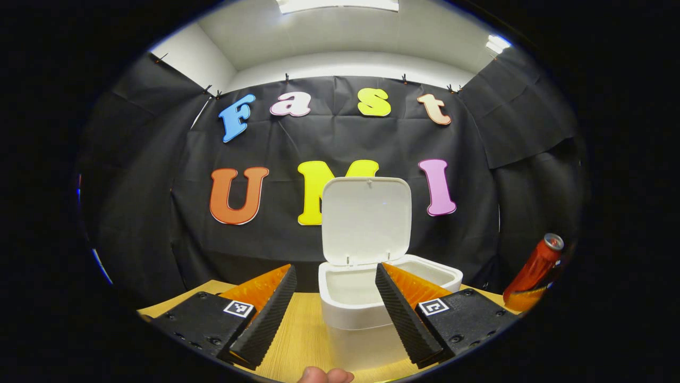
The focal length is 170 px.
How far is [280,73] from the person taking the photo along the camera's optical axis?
31.20 inches

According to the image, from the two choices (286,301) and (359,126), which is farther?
(359,126)

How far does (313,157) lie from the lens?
708 millimetres

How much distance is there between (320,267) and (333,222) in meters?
0.100

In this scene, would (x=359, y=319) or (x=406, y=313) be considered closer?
(x=406, y=313)

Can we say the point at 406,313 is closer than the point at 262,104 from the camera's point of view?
Yes

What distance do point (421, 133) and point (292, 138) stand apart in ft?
2.093

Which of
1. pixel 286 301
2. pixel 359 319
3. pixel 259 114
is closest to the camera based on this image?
pixel 286 301

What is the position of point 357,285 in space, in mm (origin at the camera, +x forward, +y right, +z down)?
(290, 39, 202)

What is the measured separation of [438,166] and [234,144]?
98.9 cm

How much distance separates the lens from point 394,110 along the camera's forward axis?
0.780 m

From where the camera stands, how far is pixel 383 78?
803mm

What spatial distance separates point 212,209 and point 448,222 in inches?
42.93

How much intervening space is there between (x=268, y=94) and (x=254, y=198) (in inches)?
26.07

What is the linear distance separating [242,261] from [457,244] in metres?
0.958

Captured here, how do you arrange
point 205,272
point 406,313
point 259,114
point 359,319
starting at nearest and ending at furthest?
point 406,313 < point 359,319 < point 205,272 < point 259,114

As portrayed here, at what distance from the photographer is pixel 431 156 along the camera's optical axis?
0.719 metres

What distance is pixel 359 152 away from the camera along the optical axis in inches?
28.65

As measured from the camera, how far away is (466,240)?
23.70 inches

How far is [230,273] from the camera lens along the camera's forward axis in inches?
21.96

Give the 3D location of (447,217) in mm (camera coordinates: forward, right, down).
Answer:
(678, 521, 120)

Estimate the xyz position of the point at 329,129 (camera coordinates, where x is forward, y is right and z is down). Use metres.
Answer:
(0.739, -0.040, -0.347)

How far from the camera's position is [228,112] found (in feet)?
2.274
